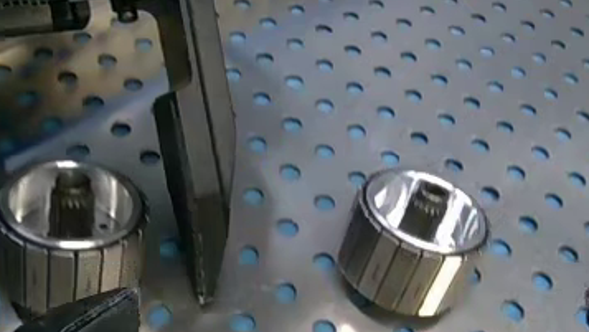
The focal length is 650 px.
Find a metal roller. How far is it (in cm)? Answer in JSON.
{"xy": [414, 235], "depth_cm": 16.2}
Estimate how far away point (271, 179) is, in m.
0.198
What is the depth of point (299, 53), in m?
0.235
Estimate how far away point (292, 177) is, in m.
0.201
